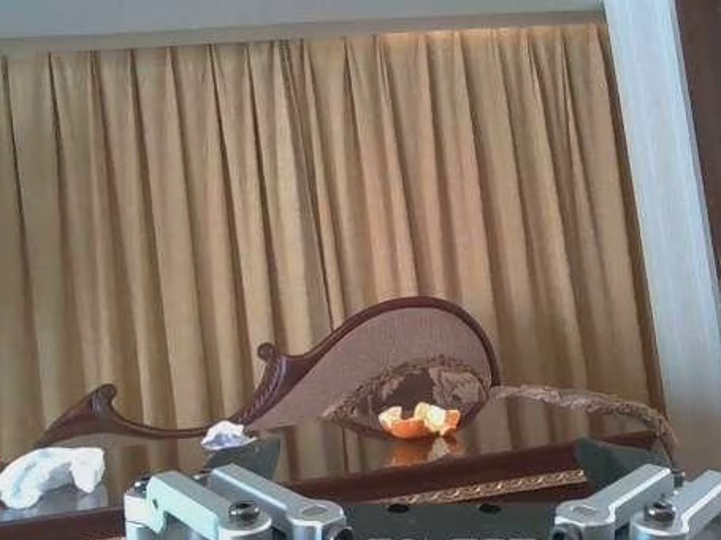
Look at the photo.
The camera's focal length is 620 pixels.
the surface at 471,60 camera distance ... 295 cm
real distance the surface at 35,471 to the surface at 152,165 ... 228 cm
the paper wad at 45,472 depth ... 65 cm
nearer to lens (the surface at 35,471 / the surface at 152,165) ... the surface at 35,471
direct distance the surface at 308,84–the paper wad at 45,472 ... 247 cm
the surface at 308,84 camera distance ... 288 cm
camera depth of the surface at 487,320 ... 276 cm
